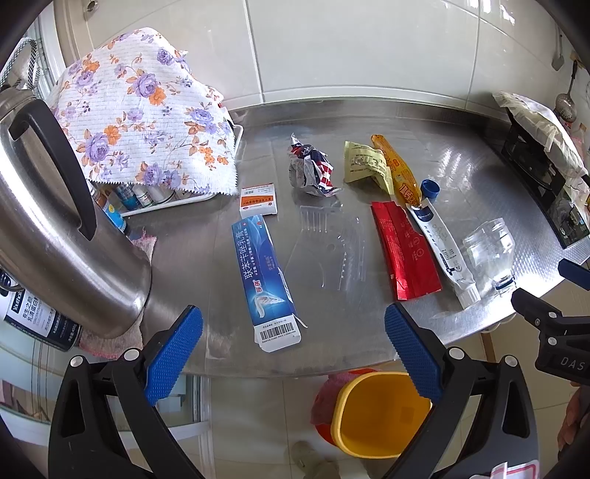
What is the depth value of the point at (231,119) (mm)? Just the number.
476
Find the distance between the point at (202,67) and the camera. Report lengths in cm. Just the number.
35.6
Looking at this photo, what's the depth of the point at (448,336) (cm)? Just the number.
18.3
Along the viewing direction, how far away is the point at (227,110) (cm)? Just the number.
42.8
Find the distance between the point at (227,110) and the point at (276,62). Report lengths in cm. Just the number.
15.4
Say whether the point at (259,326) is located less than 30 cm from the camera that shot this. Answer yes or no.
Yes.
